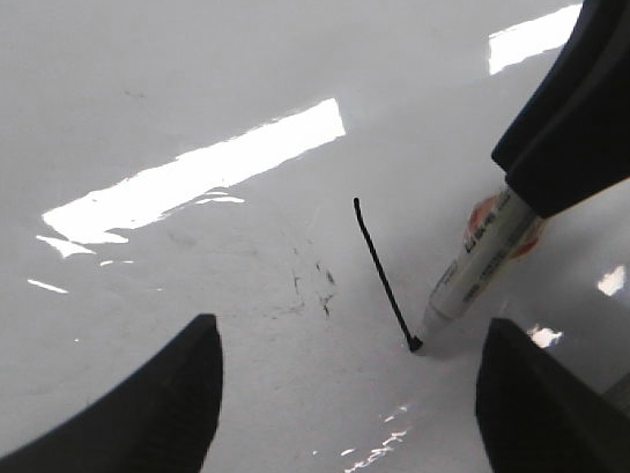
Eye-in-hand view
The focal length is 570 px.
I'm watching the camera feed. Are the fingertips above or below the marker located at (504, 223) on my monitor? Below.
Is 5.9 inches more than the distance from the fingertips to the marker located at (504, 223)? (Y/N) Y.
